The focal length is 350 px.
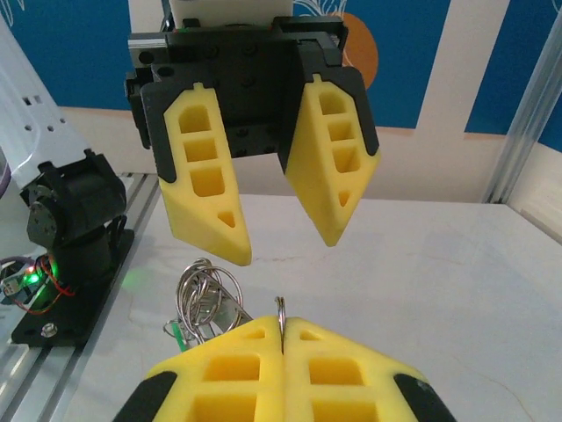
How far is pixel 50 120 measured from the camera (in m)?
0.332

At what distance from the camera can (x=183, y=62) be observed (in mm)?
137

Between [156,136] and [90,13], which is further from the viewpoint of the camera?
[90,13]

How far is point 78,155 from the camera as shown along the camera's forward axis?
0.344 meters

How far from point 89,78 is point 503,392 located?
73.0 cm

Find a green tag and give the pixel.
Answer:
(177, 336)

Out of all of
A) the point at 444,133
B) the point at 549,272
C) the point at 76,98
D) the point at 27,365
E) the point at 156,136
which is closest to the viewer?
the point at 156,136

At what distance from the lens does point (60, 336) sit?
33.4cm

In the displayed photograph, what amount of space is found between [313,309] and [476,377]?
17.9 centimetres

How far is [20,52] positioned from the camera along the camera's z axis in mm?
326

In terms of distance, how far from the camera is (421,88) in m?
0.657

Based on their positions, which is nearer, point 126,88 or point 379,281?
point 126,88

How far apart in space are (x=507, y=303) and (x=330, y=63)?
45.6 centimetres

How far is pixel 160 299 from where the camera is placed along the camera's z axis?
40.3 centimetres

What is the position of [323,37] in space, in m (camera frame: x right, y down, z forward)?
(0.019, -0.075, 0.148)

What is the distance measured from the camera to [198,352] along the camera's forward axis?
2.83 inches

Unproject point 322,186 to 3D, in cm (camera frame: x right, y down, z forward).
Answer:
(1.7, -0.9, 13.4)

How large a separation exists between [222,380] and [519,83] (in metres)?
0.819
